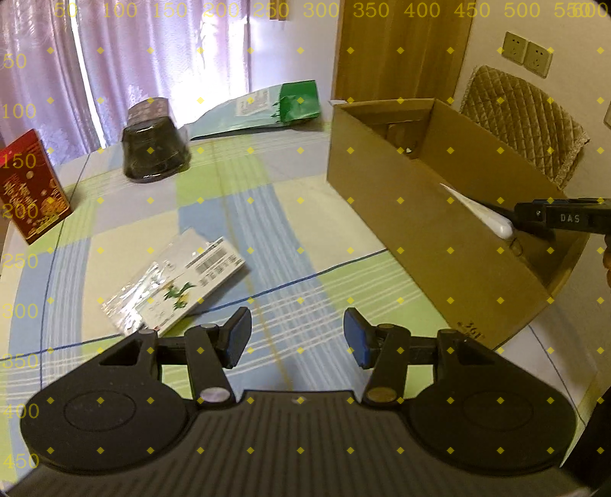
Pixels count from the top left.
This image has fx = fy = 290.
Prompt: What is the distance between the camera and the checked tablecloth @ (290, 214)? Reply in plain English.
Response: The checked tablecloth @ (290, 214) sits about 15.1 in away.

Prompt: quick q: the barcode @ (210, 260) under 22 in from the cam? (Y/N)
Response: Y.

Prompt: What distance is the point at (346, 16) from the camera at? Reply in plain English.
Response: Somewhere near 19.6 in.

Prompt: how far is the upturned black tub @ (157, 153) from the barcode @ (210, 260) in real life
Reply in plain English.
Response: approx 9.7 in

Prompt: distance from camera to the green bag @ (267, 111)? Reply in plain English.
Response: The camera is 20.2 in from the green bag @ (267, 111).

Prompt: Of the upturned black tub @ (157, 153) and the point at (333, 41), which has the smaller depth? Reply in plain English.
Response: Looks like the upturned black tub @ (157, 153).

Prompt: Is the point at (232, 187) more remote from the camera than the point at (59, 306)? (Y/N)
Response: Y.

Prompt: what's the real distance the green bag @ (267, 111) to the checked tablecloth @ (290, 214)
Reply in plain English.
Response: 10.2 in or so.

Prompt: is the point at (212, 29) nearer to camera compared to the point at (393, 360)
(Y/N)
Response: N.

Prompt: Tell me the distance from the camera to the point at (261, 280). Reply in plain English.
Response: Depth: 12.3 in.

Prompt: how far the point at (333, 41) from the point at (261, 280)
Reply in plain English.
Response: ~23.9 in

